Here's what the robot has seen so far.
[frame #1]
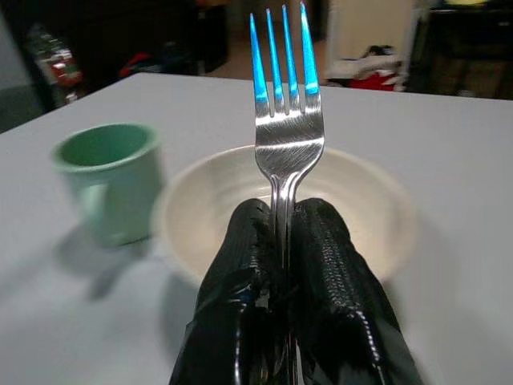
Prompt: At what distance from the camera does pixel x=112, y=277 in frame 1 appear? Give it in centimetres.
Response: Around 26.7 centimeters.

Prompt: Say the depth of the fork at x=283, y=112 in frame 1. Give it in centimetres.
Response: Roughly 12.1 centimeters.

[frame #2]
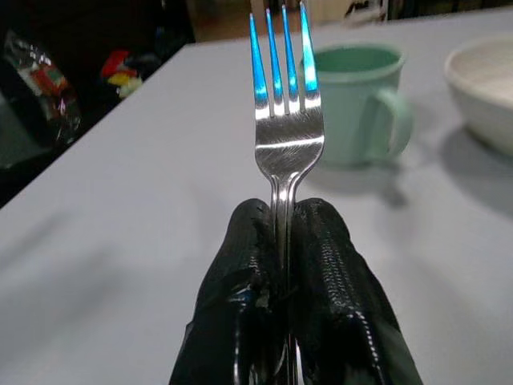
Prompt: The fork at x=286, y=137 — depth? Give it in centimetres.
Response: Around 11.4 centimeters.

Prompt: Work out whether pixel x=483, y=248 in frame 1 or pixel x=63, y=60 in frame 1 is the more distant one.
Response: Pixel x=63, y=60 in frame 1 is more distant.

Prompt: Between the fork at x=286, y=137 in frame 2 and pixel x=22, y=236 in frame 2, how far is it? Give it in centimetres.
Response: Roughly 26.1 centimeters.

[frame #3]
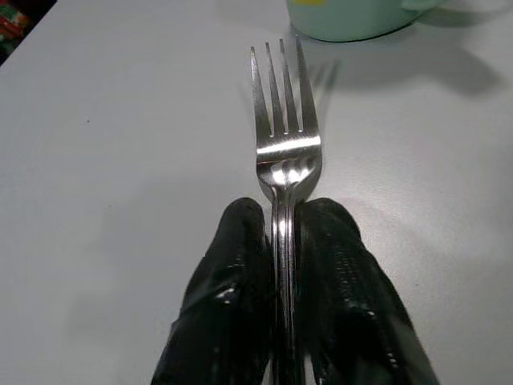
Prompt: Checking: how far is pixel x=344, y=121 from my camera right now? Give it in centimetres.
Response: I'd estimate 12.7 centimeters.

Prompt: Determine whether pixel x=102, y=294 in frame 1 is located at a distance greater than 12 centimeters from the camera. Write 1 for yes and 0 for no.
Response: 1

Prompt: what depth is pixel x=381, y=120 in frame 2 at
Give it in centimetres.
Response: About 23.3 centimeters.

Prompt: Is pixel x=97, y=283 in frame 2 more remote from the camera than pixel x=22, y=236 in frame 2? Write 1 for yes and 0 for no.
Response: 0

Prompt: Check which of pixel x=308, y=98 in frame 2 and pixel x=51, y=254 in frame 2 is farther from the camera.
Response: The farther one is pixel x=51, y=254 in frame 2.

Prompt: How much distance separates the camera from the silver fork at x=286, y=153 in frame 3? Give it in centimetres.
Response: Looks like 11.4 centimeters.

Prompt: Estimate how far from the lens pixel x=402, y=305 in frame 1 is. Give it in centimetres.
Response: About 23.0 centimeters from the camera.

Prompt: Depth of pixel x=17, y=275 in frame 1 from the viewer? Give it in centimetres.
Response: 27.8 centimeters from the camera.

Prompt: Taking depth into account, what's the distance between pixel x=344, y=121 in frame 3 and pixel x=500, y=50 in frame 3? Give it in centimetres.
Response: Somewhere around 6.5 centimeters.

